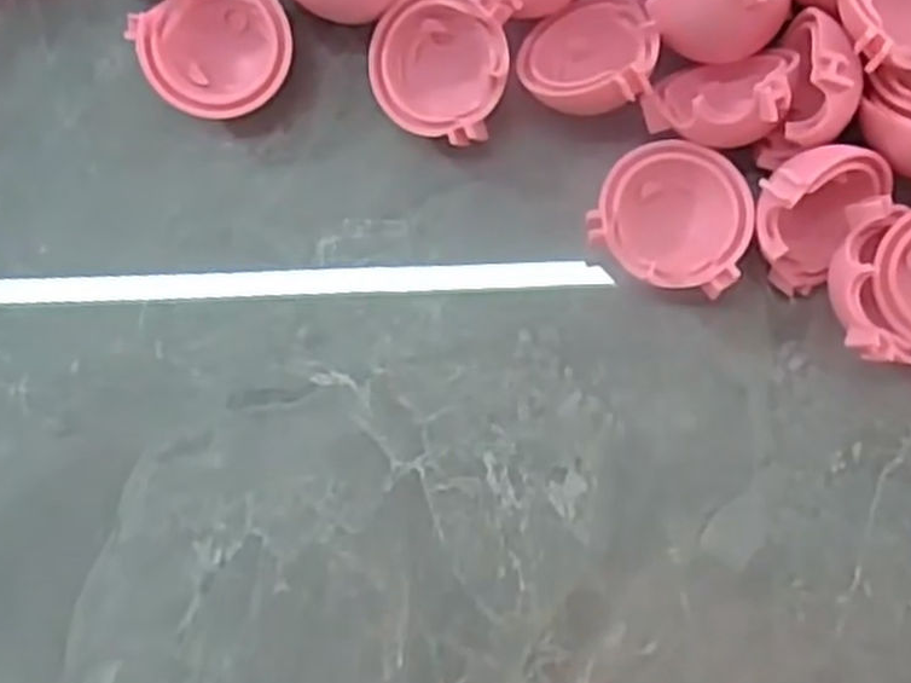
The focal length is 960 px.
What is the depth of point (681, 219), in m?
0.19
